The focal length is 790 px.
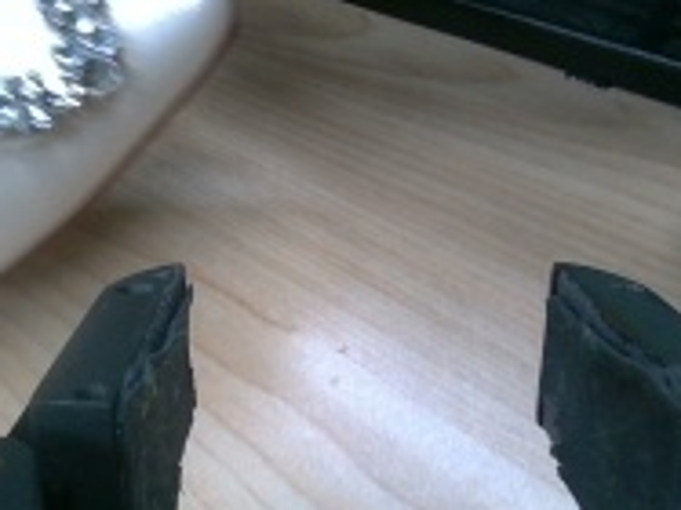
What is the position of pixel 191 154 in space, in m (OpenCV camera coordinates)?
(-0.044, -0.029, 0.232)

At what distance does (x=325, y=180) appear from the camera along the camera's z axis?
21.6cm

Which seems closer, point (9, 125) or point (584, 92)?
point (9, 125)

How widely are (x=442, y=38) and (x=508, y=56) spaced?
0.02 meters

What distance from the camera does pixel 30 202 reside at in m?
0.18

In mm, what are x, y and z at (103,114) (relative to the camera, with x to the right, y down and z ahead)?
(-54, -32, 179)

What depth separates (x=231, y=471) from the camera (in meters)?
0.17

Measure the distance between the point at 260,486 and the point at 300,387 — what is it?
0.02m

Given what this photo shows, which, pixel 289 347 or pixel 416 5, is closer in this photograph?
pixel 289 347

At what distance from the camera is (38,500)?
0.06 meters

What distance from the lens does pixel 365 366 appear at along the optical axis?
0.18m

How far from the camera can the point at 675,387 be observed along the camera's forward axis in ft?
0.24

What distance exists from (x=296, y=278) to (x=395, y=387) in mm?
40

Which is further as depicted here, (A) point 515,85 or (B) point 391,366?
(A) point 515,85

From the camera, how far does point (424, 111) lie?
222 millimetres

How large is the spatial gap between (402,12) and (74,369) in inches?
7.60

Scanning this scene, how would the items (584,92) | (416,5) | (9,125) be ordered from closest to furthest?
(9,125) → (584,92) → (416,5)

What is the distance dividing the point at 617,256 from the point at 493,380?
1.63 inches

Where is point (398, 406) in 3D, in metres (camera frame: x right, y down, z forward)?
(0.013, 0.033, 0.175)

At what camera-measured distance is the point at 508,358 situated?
0.17 meters

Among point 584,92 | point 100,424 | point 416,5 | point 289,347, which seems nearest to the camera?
point 100,424

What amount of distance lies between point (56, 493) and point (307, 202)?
0.15 meters

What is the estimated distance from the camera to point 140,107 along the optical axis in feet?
0.60
